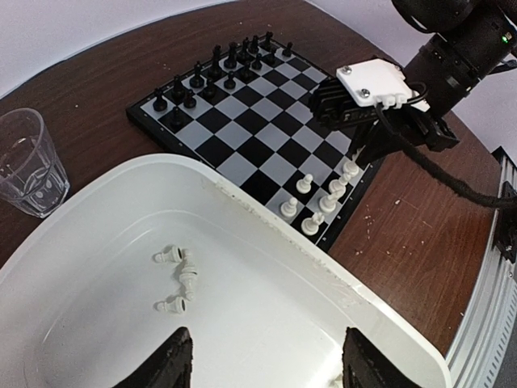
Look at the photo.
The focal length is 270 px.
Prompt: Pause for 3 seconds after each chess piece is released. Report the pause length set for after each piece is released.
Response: 3 seconds

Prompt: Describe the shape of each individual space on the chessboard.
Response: Each space on the chessboard is a square.

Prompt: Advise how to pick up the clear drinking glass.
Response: Grip gently and keep it upright.

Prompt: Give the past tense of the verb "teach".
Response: Taught

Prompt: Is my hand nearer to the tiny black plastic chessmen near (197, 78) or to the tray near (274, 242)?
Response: tray

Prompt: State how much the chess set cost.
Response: I can't tell the price of the chess set from the photo.

